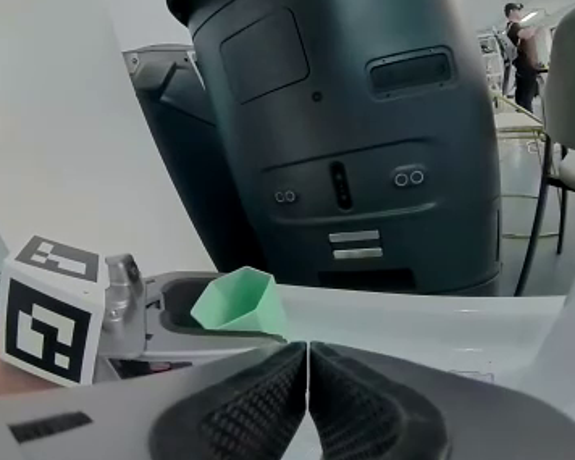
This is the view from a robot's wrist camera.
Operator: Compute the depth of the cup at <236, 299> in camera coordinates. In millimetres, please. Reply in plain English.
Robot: Maybe 224 millimeters.
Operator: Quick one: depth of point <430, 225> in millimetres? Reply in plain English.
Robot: It's about 381 millimeters away.
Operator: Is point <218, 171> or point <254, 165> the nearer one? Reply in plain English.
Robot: Pretty sure it's point <254, 165>.
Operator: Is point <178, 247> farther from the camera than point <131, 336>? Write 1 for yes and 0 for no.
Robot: 1
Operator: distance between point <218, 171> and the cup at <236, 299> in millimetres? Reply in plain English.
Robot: About 646 millimeters, straight-line.
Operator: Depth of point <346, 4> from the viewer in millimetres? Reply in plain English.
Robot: The depth is 262 millimeters.
